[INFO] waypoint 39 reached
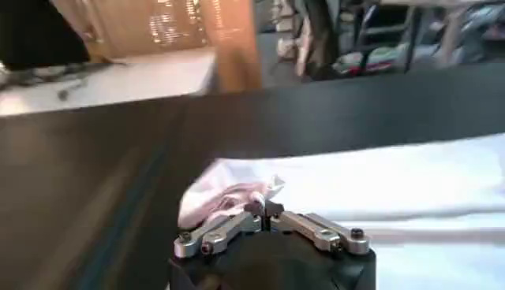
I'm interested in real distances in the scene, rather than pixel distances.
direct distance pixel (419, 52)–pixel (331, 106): 284.7 centimetres
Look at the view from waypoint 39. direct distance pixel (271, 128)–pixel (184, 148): 14.1 centimetres
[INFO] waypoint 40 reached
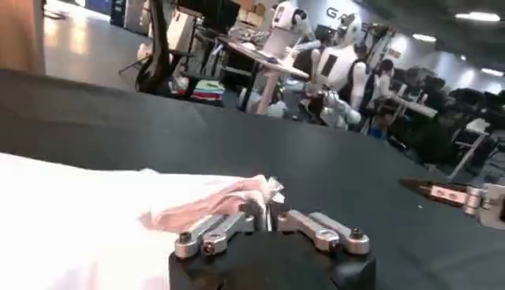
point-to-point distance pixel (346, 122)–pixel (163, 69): 133.7 centimetres
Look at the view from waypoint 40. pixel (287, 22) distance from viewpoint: 276.3 centimetres
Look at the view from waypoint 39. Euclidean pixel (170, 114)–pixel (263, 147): 23.4 centimetres
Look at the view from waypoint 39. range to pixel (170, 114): 51.8 centimetres
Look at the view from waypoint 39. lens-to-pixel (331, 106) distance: 45.9 centimetres
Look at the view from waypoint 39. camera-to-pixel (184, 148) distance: 40.5 centimetres
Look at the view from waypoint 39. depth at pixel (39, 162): 40.6 centimetres
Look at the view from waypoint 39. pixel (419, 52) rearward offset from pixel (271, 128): 223.0 centimetres
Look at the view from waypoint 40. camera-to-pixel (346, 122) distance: 196.3 centimetres
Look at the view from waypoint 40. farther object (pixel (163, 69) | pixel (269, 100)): pixel (269, 100)
